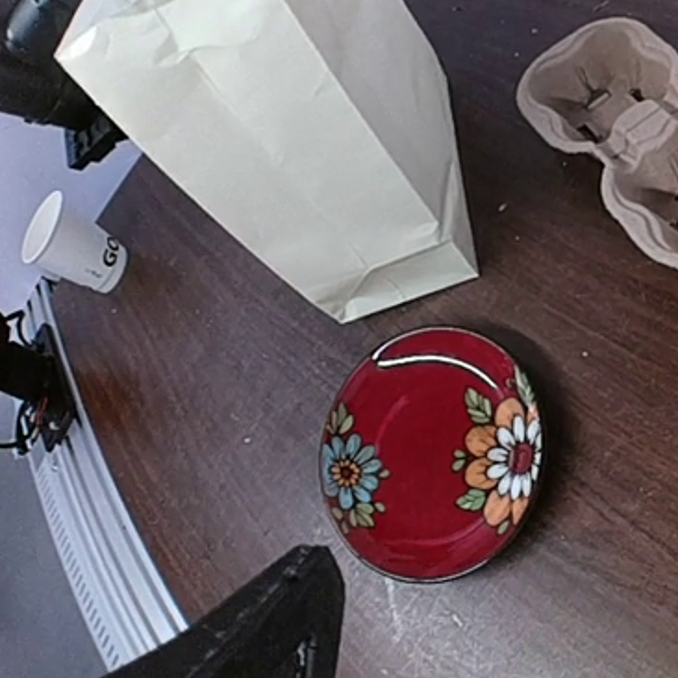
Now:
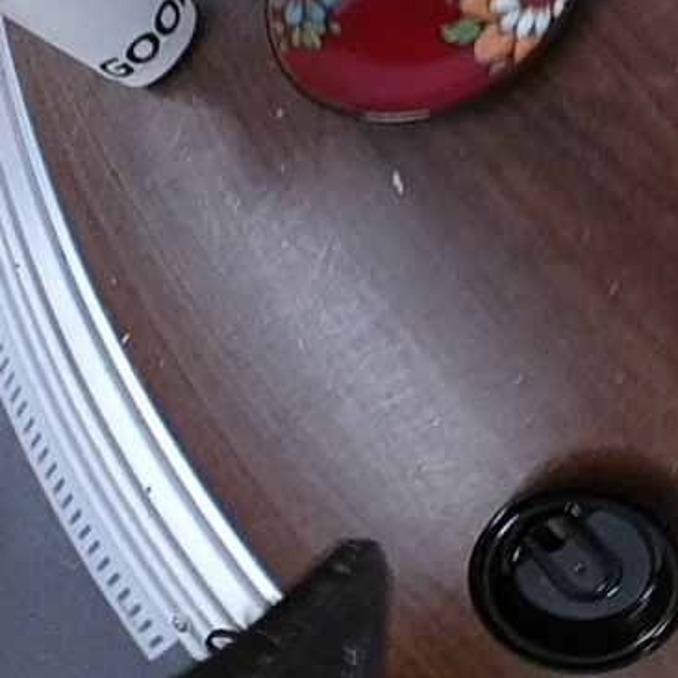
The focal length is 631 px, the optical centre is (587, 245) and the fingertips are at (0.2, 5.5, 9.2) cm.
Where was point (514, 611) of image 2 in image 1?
out of view
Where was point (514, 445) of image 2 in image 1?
out of view
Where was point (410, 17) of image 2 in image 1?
[432, 492]
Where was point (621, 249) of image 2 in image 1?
[631, 641]
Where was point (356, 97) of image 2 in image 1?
[408, 564]
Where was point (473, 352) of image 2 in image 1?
out of view
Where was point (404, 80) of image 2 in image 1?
[441, 546]
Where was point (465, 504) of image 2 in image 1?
out of view
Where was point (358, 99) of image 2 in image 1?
[410, 565]
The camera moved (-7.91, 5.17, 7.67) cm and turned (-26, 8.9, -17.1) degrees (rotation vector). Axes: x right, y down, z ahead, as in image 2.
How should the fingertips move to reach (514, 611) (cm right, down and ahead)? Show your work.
In image 1: out of view, so can't triangulate
Depth by eye ~ 23.5 cm
Right of the camera ~ -3.1 cm
Down from the camera ~ 15.5 cm
Offset = (right, down, depth) - fingertips = (-3.1, 15.5, 23.5) - (0.2, 5.5, 9.2) = (-3.3, 10.0, 14.3) cm
If I closed now, would that point be between the fingertips? no
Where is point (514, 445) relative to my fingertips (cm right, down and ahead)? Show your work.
In image 1: out of view, so can't triangulate
Depth by eye ~ 25.5 cm
Right of the camera ~ -3.1 cm
Down from the camera ~ 8.4 cm
Offset = (right, down, depth) - fingertips = (-3.1, 8.4, 25.5) - (0.2, 5.5, 9.2) = (-3.3, 2.9, 16.3) cm
If I closed now, would that point be between the fingertips? no
